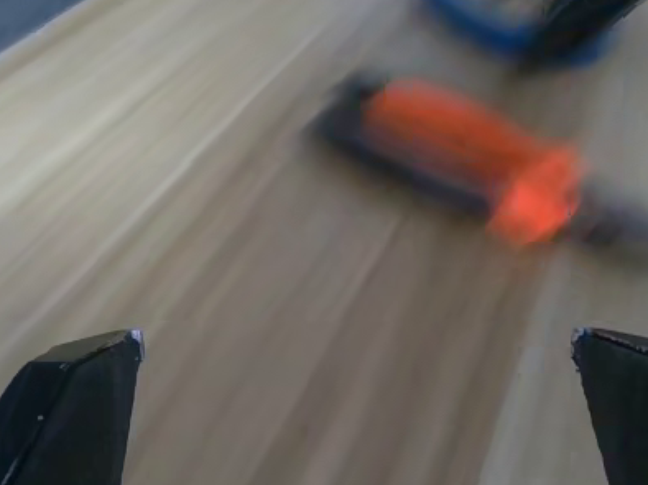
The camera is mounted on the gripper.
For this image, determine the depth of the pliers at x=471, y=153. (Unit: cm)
about 26.6 cm
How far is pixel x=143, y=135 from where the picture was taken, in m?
about 0.265 m
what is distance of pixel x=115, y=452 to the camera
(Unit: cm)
about 8.7 cm
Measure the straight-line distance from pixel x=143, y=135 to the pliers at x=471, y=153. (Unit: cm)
about 13.2 cm
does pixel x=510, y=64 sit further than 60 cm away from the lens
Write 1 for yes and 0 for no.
0
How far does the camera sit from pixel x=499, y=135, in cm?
about 26.9 cm
